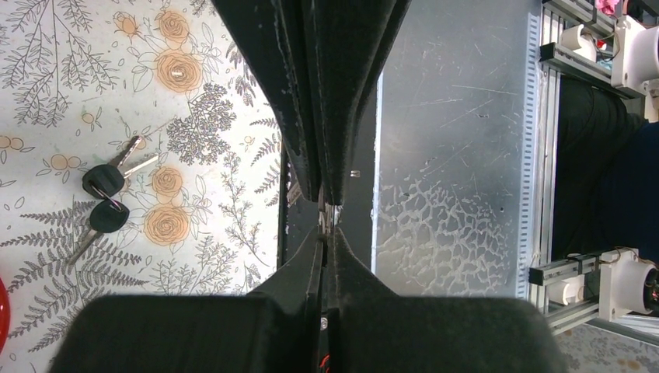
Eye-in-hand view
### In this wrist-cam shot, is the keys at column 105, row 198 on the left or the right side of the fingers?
left

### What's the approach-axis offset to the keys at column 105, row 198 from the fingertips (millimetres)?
94 millimetres

